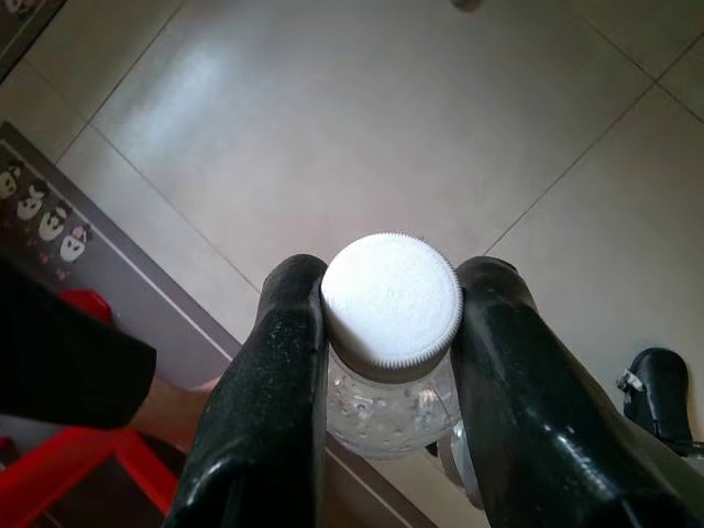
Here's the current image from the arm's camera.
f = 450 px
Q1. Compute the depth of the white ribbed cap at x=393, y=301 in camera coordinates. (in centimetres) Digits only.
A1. 8.1

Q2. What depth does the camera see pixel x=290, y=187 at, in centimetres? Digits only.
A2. 67.9

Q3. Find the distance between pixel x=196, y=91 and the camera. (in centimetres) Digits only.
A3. 70.8

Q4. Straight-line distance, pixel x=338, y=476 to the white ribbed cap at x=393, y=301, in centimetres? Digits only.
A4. 68.6

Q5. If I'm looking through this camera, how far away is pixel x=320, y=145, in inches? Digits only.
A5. 26.2

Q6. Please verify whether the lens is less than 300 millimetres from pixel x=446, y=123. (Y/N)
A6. N

